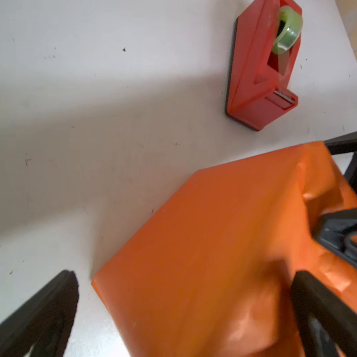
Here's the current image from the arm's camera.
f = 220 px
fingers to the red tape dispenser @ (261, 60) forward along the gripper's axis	209 mm.
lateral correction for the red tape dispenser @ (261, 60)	Right.
